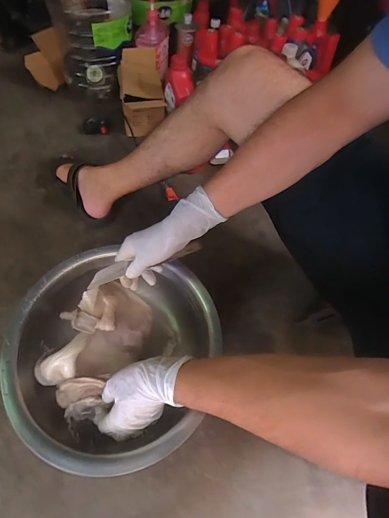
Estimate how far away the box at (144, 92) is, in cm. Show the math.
Edge pixels: (133, 47), (147, 135)
Real size ≈ 28.9 cm
Apparent size = sqrt((147 - 133)^2 + (135 - 47)^2) = 89 px
Focal length ≈ 290 px
Distance from the camera = focal length * real size / apparent size = 290 * 28.9 / 89 = 94.2 cm
